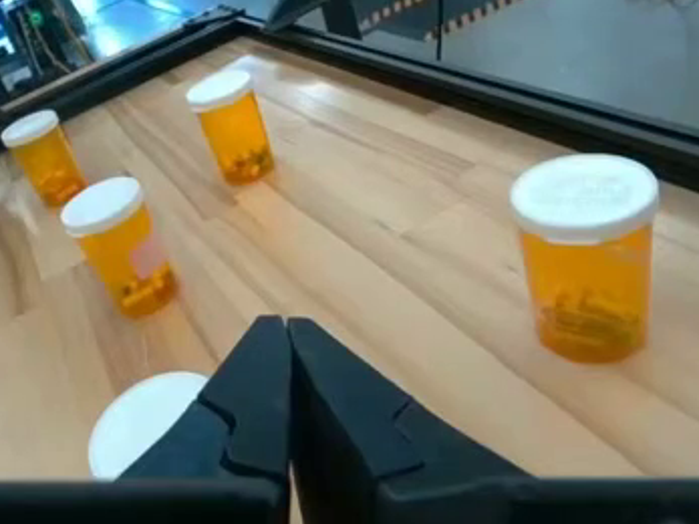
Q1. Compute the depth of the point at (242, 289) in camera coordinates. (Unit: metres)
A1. The camera is 0.348 m from the point at (242, 289).

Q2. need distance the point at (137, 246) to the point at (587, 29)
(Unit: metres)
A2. Approximately 2.583 m.

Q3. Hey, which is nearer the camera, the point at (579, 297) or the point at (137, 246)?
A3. The point at (579, 297).

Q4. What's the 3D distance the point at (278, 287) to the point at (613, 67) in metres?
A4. Around 2.233 m, point to point.

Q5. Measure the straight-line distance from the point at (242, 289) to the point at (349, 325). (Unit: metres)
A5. They're about 0.070 m apart.

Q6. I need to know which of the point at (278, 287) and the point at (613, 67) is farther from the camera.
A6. Looks like the point at (613, 67).

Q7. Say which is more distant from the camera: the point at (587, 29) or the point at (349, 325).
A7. The point at (587, 29).

